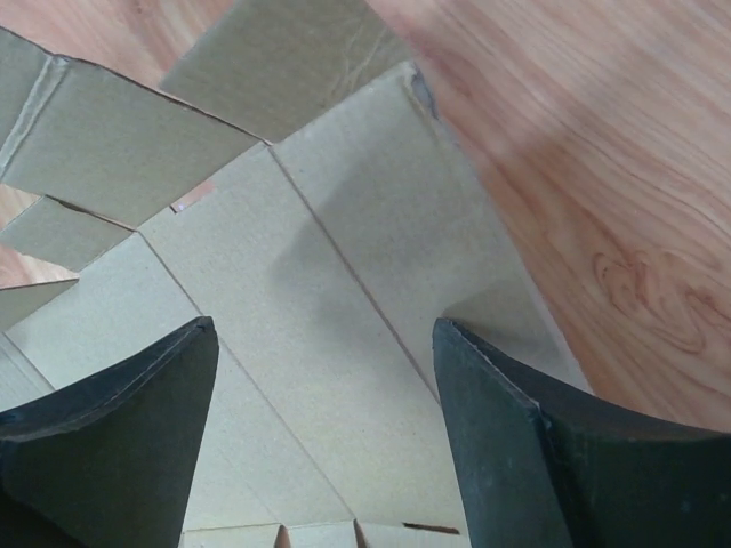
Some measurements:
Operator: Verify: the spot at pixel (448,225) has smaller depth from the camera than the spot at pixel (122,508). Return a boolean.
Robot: False
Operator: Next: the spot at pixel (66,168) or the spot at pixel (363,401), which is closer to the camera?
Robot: spot at pixel (66,168)
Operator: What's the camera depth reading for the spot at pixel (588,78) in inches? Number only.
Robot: 7.1
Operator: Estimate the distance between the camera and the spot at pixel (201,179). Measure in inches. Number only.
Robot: 6.0
